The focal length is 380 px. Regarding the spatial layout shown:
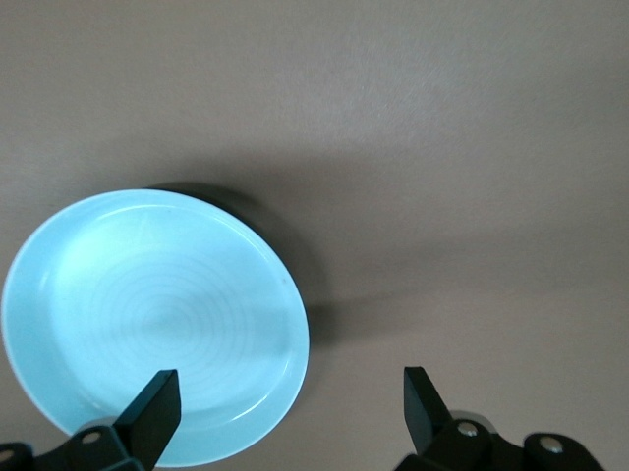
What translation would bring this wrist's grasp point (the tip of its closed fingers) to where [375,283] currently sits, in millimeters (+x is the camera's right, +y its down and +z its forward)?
(47, -31, 70)

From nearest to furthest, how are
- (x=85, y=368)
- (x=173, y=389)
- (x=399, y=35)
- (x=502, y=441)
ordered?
(x=502, y=441) < (x=173, y=389) < (x=399, y=35) < (x=85, y=368)

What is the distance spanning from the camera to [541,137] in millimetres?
212

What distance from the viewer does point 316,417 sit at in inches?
10.09

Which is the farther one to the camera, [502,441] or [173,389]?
[173,389]

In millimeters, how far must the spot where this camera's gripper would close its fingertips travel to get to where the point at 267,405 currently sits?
97

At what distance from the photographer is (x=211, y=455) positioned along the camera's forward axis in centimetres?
24.3

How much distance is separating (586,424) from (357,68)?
0.276 metres

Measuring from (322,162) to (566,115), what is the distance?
5.41 inches

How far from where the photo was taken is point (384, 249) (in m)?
0.229

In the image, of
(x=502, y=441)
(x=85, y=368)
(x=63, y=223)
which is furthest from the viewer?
(x=85, y=368)

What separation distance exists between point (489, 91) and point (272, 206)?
13.7cm

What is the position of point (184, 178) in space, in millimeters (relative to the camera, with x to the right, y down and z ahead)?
(-77, -34, 221)

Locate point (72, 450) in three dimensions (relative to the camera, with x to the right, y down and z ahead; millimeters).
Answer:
(-64, 56, 98)

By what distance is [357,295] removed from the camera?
236 mm

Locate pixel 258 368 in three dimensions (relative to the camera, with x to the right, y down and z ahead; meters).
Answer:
(-0.038, 0.086, 0.247)

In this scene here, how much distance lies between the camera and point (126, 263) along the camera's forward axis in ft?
0.761

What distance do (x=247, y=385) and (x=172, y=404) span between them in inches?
4.49

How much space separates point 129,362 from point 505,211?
0.838 feet

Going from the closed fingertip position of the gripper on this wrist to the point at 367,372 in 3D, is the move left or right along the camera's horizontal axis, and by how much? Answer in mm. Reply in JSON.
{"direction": "right", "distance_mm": 43}

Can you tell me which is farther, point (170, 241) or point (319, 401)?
point (319, 401)

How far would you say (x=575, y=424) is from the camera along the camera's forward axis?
25.6 cm

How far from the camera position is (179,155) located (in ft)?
0.712

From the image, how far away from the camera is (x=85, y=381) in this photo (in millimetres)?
252

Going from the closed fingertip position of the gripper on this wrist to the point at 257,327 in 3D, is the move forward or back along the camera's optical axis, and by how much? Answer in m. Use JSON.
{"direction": "forward", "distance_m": 0.078}

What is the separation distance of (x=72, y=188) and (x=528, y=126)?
26.3 centimetres

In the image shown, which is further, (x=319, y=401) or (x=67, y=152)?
(x=319, y=401)
